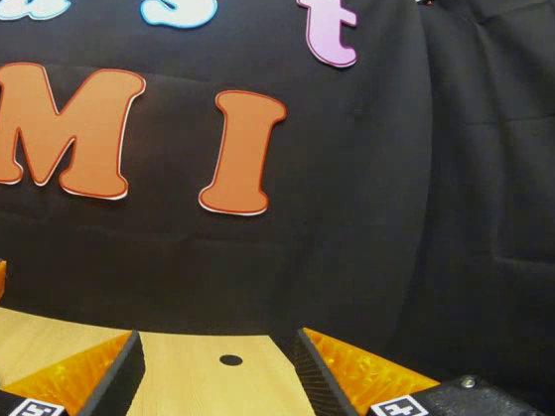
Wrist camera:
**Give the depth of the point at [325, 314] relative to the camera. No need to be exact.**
84 cm

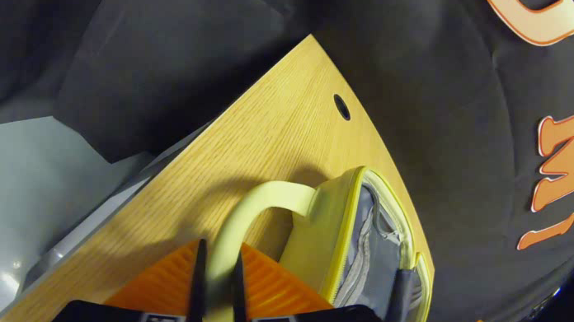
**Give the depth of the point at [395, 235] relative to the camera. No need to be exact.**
34 cm

